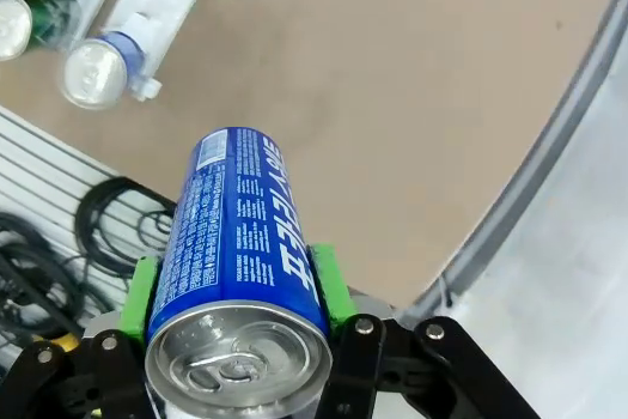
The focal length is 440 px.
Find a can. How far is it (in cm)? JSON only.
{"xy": [239, 354], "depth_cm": 10.2}
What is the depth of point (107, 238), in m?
0.641
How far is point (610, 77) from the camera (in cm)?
149.3
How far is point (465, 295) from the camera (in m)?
1.705
